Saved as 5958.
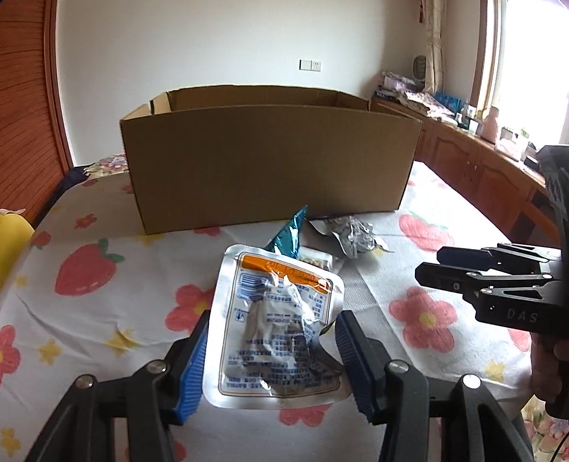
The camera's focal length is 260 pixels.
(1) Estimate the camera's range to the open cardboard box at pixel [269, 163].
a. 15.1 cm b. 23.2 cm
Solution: b
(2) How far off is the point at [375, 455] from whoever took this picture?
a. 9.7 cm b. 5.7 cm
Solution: a
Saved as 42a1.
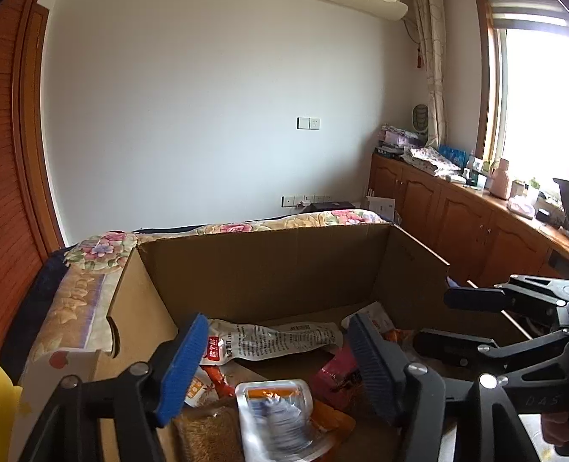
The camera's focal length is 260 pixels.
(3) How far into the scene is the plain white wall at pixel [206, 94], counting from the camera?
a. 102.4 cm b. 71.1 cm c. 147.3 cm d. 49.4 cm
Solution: c
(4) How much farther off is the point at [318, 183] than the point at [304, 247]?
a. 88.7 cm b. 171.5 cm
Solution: b
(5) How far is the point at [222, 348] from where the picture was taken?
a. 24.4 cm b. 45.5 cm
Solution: a
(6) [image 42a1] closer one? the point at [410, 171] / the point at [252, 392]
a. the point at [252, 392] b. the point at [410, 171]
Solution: a
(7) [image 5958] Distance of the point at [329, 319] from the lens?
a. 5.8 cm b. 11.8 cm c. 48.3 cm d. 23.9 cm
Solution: b
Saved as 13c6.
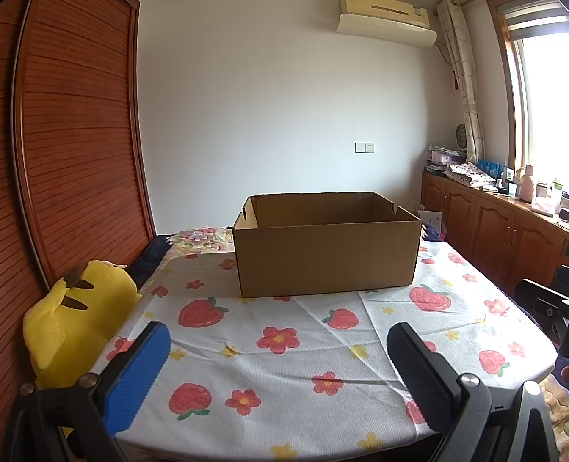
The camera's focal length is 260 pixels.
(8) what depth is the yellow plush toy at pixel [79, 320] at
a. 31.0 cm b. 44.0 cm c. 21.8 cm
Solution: b
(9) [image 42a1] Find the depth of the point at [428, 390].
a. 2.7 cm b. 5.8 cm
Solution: b
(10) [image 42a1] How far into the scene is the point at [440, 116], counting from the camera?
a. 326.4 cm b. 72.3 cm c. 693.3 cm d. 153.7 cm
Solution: d
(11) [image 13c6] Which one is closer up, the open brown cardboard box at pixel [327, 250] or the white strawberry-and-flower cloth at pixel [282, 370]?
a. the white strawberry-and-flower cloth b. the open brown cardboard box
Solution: a
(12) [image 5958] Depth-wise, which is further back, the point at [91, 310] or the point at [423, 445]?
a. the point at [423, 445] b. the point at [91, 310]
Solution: b
